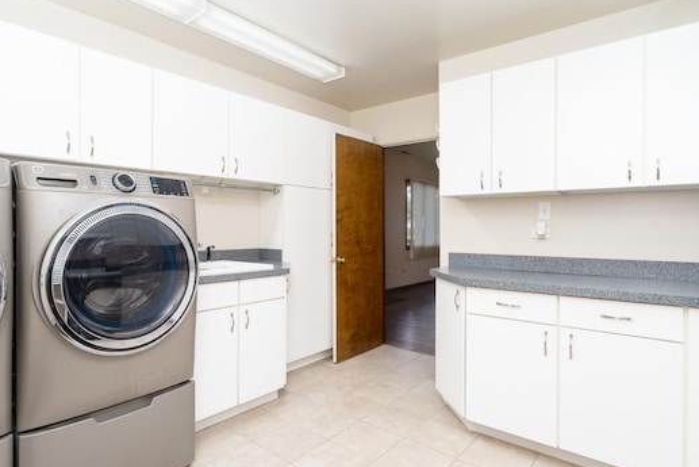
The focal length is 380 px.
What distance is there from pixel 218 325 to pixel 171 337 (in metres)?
0.49

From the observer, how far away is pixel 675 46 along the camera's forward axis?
2.04 meters

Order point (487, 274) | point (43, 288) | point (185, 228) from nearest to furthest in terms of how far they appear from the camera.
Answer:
point (43, 288)
point (185, 228)
point (487, 274)

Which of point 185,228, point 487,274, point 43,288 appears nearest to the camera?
point 43,288

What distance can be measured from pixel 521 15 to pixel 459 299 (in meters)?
1.85

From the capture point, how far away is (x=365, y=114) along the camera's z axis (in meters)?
4.32

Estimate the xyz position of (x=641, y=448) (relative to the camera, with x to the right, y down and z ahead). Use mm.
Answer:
(1308, 971, 1817)

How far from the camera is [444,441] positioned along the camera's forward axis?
7.28ft

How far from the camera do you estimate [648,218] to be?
2434 millimetres

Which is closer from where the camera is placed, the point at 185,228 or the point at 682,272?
the point at 185,228

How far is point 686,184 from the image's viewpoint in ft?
6.75

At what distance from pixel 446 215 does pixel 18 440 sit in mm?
2861

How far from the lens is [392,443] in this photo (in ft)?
7.18

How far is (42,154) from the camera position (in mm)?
1789

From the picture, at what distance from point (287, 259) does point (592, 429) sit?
2200 mm

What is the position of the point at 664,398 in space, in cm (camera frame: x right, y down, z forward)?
(137, 72, 178)

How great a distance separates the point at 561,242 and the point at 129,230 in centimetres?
262

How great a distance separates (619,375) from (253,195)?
2695 mm

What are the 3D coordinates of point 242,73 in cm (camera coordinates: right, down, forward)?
(-92, -136, 325)

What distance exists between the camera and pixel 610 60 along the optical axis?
220 cm

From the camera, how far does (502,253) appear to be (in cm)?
291
